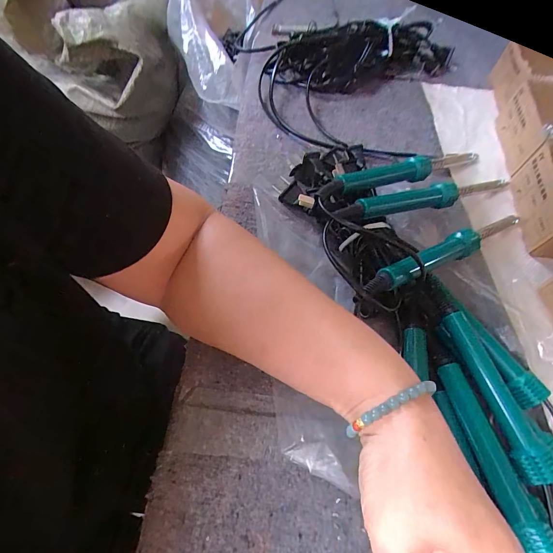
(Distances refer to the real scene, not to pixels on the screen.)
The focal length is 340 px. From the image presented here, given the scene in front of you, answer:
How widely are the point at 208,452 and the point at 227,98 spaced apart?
1.538 feet

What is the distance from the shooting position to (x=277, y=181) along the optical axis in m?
0.355

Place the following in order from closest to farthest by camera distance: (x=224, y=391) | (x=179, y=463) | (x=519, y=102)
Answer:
(x=179, y=463), (x=224, y=391), (x=519, y=102)

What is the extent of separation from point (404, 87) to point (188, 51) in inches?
12.15

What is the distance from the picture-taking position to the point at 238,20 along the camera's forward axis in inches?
28.13

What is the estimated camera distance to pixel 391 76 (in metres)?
0.457

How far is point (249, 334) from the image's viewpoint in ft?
0.730

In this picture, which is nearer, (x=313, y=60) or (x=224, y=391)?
(x=224, y=391)

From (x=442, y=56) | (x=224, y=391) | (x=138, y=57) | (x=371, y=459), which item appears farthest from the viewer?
(x=138, y=57)

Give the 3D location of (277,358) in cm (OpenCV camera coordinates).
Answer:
(0.1, 5.1, 21.2)

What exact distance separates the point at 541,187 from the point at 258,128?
11.98 inches

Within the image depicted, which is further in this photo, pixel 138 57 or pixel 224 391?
pixel 138 57

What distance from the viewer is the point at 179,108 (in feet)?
2.276

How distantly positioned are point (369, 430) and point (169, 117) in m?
0.749

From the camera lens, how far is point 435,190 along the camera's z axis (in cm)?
31.6

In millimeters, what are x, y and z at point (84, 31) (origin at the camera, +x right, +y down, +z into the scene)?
(-270, -346, 482)

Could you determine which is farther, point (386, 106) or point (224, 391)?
point (386, 106)

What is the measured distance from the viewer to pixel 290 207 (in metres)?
0.338

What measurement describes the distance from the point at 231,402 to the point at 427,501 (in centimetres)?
15.0

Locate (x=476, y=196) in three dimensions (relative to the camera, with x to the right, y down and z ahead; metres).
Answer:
(0.212, -0.084, 0.362)

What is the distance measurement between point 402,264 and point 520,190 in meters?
0.219

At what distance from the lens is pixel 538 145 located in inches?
13.76

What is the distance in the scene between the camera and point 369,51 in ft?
1.363
